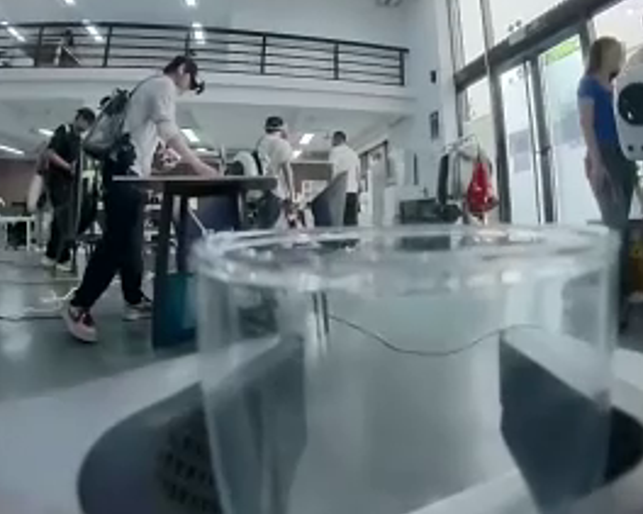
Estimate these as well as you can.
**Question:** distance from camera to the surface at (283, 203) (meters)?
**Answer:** 3.191 m

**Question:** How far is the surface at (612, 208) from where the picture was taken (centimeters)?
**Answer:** 168.7 cm

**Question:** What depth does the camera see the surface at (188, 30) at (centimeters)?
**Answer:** 512.0 cm

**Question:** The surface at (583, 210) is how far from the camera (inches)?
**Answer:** 118.8 in

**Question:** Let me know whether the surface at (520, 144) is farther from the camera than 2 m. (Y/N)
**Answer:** Y

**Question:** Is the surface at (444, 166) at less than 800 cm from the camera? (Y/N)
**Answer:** Y

